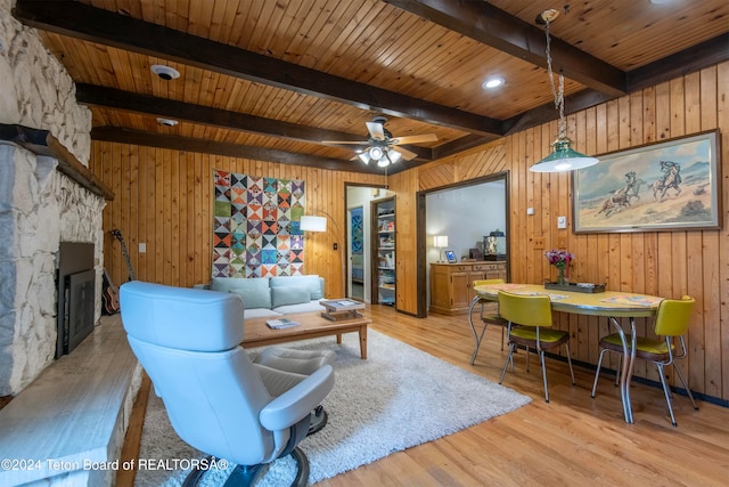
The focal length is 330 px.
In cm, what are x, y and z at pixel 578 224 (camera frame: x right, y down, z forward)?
(215, -19, 332)

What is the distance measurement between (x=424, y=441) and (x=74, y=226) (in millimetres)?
3178

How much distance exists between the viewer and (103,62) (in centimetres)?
269

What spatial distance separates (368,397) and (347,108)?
9.42 feet

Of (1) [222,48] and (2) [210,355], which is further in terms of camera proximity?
(1) [222,48]

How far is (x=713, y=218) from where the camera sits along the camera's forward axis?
8.24 feet

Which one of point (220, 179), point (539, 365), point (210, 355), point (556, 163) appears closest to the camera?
point (210, 355)

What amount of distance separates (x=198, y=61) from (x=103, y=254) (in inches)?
113

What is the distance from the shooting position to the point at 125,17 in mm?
2137

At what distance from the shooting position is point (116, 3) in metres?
2.04

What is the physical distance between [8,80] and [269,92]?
6.17 ft

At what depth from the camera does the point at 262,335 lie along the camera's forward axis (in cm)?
290

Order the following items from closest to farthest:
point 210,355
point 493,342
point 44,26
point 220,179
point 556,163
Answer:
point 210,355, point 44,26, point 556,163, point 493,342, point 220,179

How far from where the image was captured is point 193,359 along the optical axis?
47.3 inches

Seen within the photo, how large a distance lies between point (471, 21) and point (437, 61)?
2.47ft

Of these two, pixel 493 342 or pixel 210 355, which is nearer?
pixel 210 355

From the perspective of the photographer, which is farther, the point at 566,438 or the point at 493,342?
the point at 493,342

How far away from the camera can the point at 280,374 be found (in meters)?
1.95

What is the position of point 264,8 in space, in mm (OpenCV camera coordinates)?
(-635, -1494, 2105)

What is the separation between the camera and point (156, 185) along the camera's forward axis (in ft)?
14.6

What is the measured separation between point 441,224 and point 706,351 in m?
4.24

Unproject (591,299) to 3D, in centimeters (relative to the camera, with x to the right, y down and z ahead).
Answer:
(180, 44, 262)

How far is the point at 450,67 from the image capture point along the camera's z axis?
2.81m
